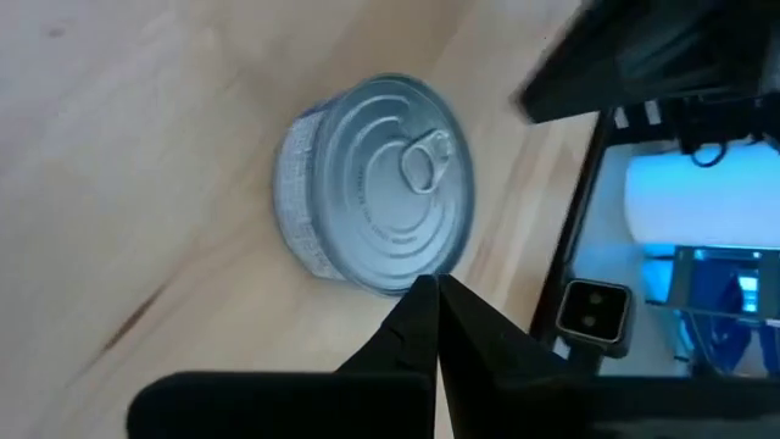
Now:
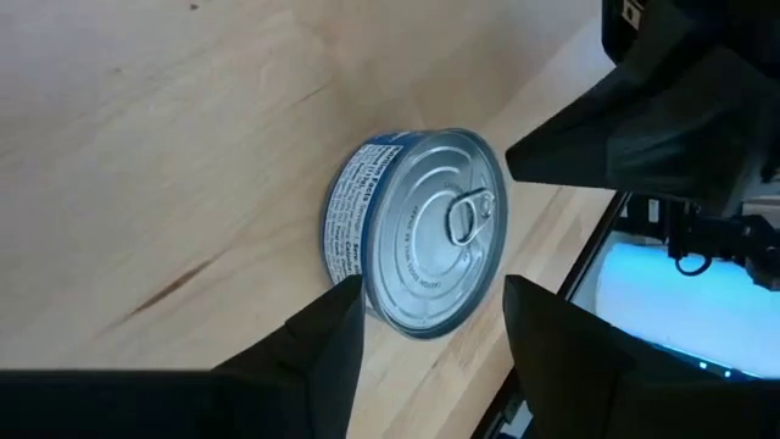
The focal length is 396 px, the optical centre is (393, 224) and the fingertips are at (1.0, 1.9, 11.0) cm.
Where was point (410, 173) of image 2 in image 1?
[343, 135]
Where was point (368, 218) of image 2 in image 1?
[312, 193]
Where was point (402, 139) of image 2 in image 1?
[329, 103]
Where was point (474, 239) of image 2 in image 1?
[440, 183]
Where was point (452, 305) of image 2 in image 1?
[435, 254]
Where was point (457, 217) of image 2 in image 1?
[413, 166]
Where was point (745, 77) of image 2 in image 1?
out of view
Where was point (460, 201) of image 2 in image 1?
[410, 149]
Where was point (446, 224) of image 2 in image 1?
[402, 176]
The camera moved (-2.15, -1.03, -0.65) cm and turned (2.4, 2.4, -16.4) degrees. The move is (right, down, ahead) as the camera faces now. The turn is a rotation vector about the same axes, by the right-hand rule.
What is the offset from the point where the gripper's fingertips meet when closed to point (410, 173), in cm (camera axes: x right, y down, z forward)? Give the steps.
Match in image 1: (343, 135)
Lens distortion: small
With the camera's turn undone = (343, 135) rotated by (-2.4, -2.4, 16.4) degrees = (352, 139)
Shift in x = 352 − 410 = -58 px
Pixels from centre = 352 − 393 = -41 px
Depth = (focal length × move right − pixels from centre × move ahead) / shift = (396 × (-2.15) − (-41) × (-0.65)) / (-58) = (-851.4 − 26.65) / (-58) = -878.05 / (-58) = 15.1 cm
Right of the camera = (x − centre x) × depth / focal length = (410 − 393) × 15.1 / 396 = 0.6 cm
Down from the camera = (y − centre y) × depth / focal length = (173 − 224) × 15.1 / 396 = -1.9 cm
From the fingertips = (right, down, depth) − fingertips = (0.6, -1.9, 15.1) − (1.0, 1.9, 11.0) = (-0.4, -3.8, 4.1) cm
Would the fingertips close on that exact spot? no
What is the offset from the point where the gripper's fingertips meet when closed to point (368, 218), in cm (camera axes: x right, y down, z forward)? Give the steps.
Match in image 1: (312, 193)
Lens distortion: small
With the camera's turn undone = (312, 193) rotated by (-2.4, -2.4, 16.4) degrees = (305, 185)
Shift in x = 305 − 368 = -63 px
Pixels from centre = 305 − 393 = -88 px
Depth = (focal length × move right − pixels from centre × move ahead) / shift = (396 × (-2.15) − (-88) × (-0.65)) / (-63) = (-851.4 − 57.2) / (-63) = -908.6 / (-63) = 14.4 cm
Right of the camera = (x − centre x) × depth / focal length = (368 − 393) × 14.4 / 396 = -0.9 cm
Down from the camera = (y − centre y) × depth / focal length = (218 − 224) × 14.4 / 396 = -0.2 cm
From the fingertips = (right, down, depth) − fingertips = (-0.9, -0.2, 14.4) − (1.0, 1.9, 11.0) = (-1.9, -2.1, 3.4) cm
Would the fingertips close on that exact spot? no
